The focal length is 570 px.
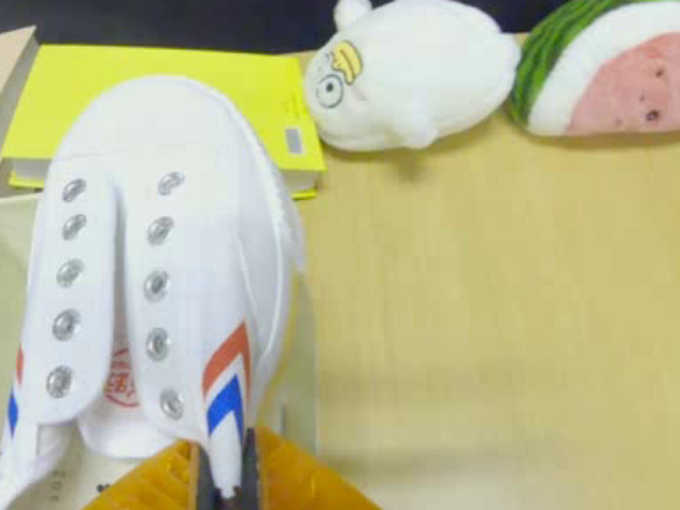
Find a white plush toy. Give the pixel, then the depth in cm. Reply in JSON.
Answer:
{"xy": [409, 71], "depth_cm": 43.8}

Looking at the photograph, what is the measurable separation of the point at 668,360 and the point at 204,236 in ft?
1.209

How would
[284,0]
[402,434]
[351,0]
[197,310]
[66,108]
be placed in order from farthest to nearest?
[284,0]
[351,0]
[66,108]
[402,434]
[197,310]

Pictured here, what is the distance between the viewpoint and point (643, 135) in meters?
0.510

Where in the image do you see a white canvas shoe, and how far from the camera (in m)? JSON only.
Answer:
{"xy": [151, 275], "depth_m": 0.143}

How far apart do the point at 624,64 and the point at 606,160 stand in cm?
10.6

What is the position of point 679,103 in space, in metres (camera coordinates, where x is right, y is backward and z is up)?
(0.326, -0.446, 0.147)

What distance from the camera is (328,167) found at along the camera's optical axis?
1.654 feet

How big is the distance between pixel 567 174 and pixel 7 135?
1.562ft

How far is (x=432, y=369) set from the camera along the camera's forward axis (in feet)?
1.242

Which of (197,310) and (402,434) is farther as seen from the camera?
(402,434)

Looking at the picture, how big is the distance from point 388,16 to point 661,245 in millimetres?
321

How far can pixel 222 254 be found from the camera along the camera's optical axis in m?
0.143

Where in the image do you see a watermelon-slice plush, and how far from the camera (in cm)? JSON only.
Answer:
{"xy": [649, 61], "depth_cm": 41.9}

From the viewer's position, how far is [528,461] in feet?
1.082

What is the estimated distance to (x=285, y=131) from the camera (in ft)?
1.538

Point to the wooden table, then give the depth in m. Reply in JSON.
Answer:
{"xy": [602, 381], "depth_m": 0.359}

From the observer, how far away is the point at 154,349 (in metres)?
0.138

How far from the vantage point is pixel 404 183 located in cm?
48.7

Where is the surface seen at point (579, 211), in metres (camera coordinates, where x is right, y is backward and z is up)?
(0.206, -0.455, 0.037)

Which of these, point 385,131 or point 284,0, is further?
point 284,0
